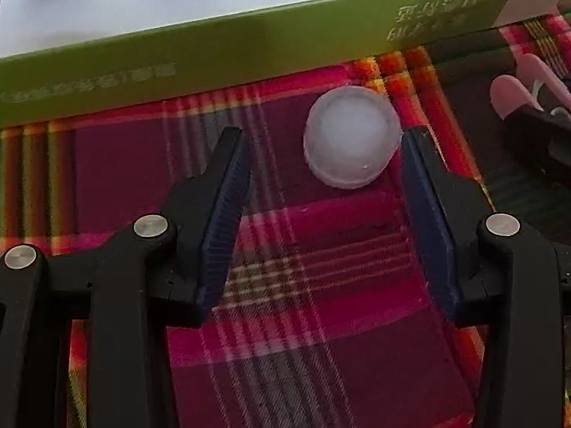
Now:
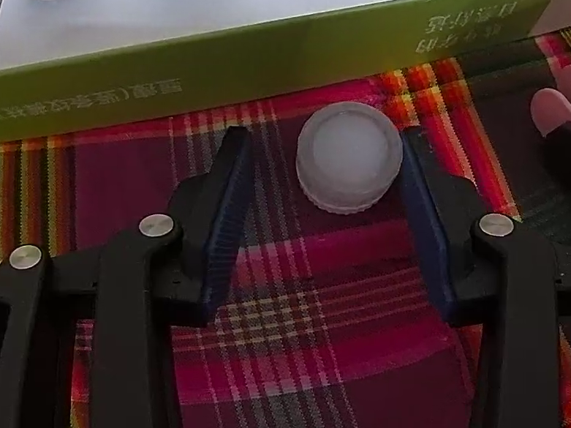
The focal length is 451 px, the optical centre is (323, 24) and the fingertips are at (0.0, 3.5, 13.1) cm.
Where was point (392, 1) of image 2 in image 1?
out of view
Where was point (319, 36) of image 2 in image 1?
[297, 25]
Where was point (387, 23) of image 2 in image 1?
[359, 13]
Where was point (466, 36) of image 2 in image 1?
[433, 25]
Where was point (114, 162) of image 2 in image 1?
[113, 144]
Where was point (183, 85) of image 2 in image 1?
[176, 69]
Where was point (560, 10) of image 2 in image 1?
[522, 2]
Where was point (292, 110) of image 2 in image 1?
[275, 93]
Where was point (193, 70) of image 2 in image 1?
[185, 56]
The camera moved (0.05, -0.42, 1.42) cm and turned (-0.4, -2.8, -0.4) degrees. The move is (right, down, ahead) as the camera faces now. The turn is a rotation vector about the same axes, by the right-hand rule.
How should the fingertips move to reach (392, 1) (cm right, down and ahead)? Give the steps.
In image 1: out of view, so can't triangulate
Depth by eye: about 11.8 cm
Right of the camera = (x - centre x) * depth / focal length = (392 - 323) * 11.8 / 451 = 1.8 cm
Down from the camera = (y - centre y) * depth / focal length = (1 - 24) * 11.8 / 451 = -0.6 cm
Offset = (right, down, depth) - fingertips = (1.8, -0.6, 11.8) - (0.0, 3.5, 13.1) = (1.8, -4.1, -1.3) cm
Between the fingers? no
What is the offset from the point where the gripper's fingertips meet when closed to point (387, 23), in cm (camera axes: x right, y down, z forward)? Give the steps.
In image 1: (359, 13)
Lens distortion: small
Corrected for the turn = (359, 13) rotated by (0.4, 2.8, 0.4) degrees = (381, 10)
Parallax in y = 10 - 23 = -13 px
Pixels from centre = 10 - 24 = -14 px
Depth = (focal length * move down - pixels from centre * move ahead) / parallax = (451 * (-0.42) - (-14) * 1.42) / (-13) = (-189.42 - (-19.88)) / (-13) = -169.54 / (-13) = 13.0 cm
Right of the camera = (x - centre x) * depth / focal length = (387 - 323) * 13.0 / 451 = 1.8 cm
Down from the camera = (y - centre y) * depth / focal length = (23 - 24) * 13.0 / 451 = 0.0 cm
Offset = (right, down, depth) - fingertips = (1.8, 0.0, 13.0) - (0.0, 3.5, 13.1) = (1.8, -3.5, -0.1) cm
Between the fingers? no
